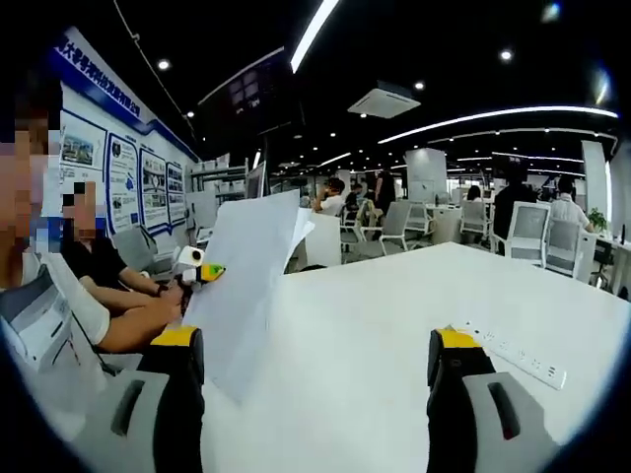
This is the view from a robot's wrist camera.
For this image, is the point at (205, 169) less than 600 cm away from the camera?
Yes
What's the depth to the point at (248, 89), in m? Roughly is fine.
0.66 m
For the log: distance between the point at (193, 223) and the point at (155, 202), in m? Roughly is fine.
1.71 m
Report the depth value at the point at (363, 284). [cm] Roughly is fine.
57 cm
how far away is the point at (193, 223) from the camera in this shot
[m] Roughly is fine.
4.01 m
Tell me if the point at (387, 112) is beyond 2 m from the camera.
Yes
